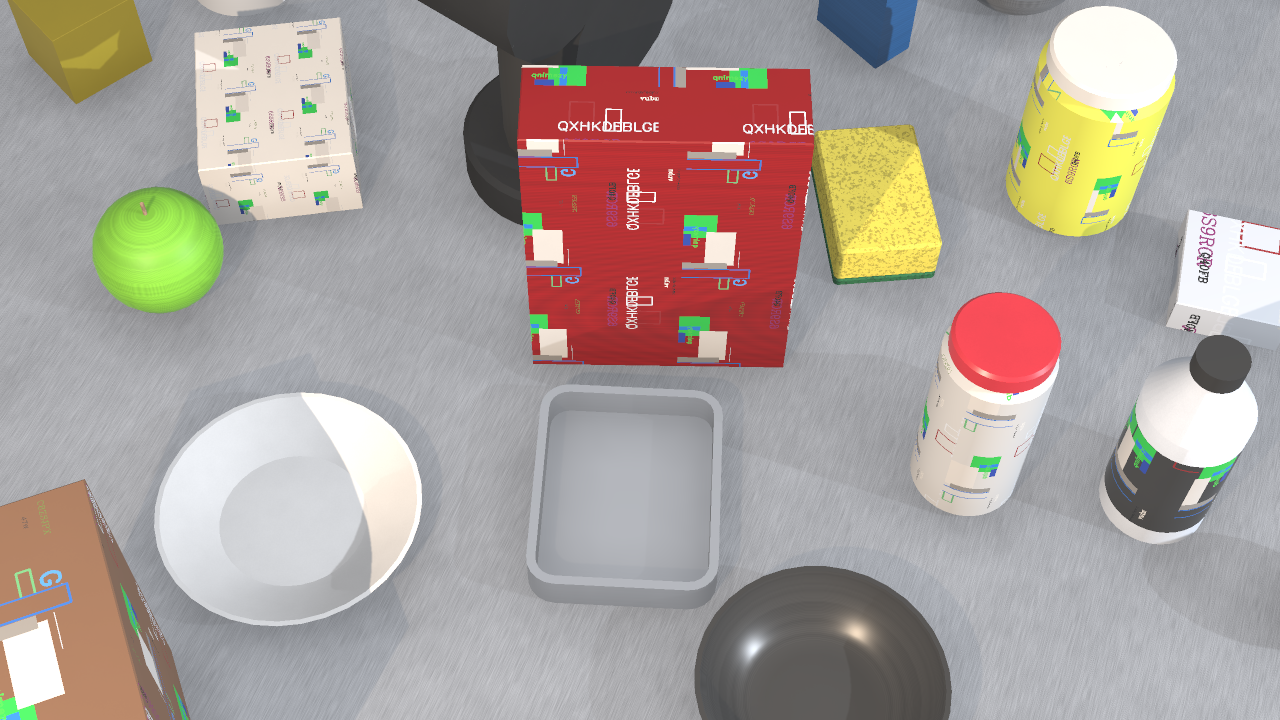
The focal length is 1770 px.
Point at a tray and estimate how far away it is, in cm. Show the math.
Position in the image: (626, 497)
Edge pixels: (532, 492), (719, 501)
Size in pixels = sqrt((719 - 532)^2 + (501 - 492)^2) = 187 px
True size ≈ 11.2 cm
Depth = focal length * true size / size in pixels = 1770 * 11.2 / 187 = 106.0 cm
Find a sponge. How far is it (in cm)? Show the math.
Position in the image: (874, 205)
Edge pixels: (860, 128), (890, 280)
Size in pixels = sqrt((890 - 860)^2 + (280 - 128)^2) = 155 px
True size ≈ 11.0 cm
Depth = focal length * true size / size in pixels = 1770 * 11.0 / 155 = 125.6 cm
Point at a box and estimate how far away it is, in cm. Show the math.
Position in the image: (276, 121)
Edge pixels: (264, 25), (284, 216)
Size in pixels = sqrt((284 - 264)^2 + (216 - 25)^2) = 192 px
True size ≈ 13.6 cm
Depth = focal length * true size / size in pixels = 1770 * 13.6 / 192 = 125.4 cm
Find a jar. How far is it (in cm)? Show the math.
Position in the image: (1091, 120)
Edge pixels: (1028, 97), (1152, 144)
Size in pixels = sqrt((1152 - 1028)^2 + (144 - 97)^2) = 133 px
True size ≈ 8.4 cm
Depth = focal length * true size / size in pixels = 1770 * 8.4 / 133 = 111.8 cm
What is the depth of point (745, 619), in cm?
101.6
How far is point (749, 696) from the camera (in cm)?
100.8
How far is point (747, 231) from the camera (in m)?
1.019
